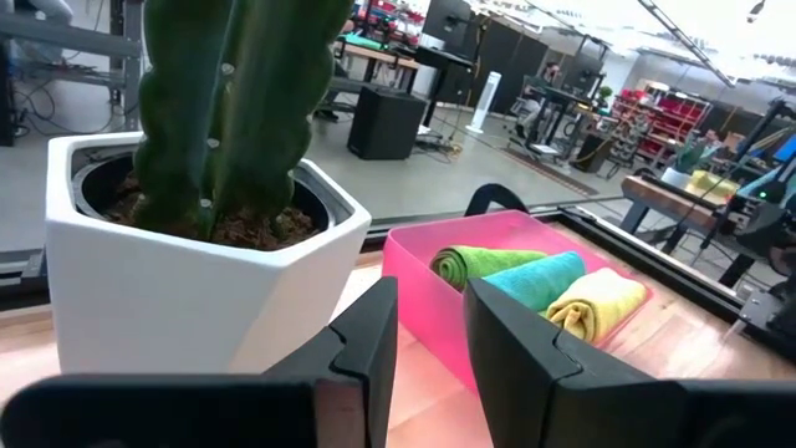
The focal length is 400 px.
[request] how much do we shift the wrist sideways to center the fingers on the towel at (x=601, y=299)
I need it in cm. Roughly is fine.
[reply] 15 centimetres right
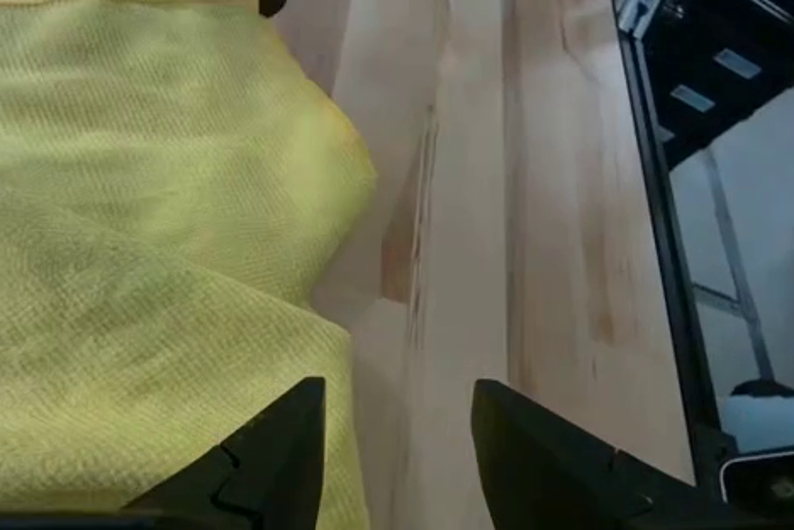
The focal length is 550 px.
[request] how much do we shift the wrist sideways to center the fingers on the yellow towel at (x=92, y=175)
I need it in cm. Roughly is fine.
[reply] 9 centimetres left
